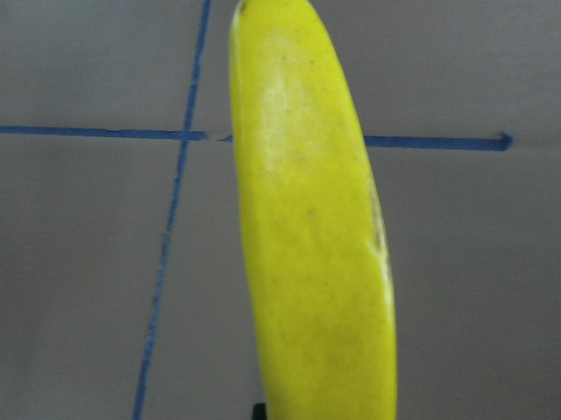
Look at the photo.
What's the 3D distance pixel (438, 356) to pixel (524, 333) (millimetres)? Just the number.
=> 64
For this image, is the camera closer to pixel (374, 62) or not, when compared with pixel (8, 92)?
=> yes
camera to pixel (50, 271) distance pls
(Unit: millimetres) Just the number.
=> 466
Need to know how much deeper pixel (429, 67) is than pixel (524, 333). (Unit: millimetres) Just the number.
=> 58
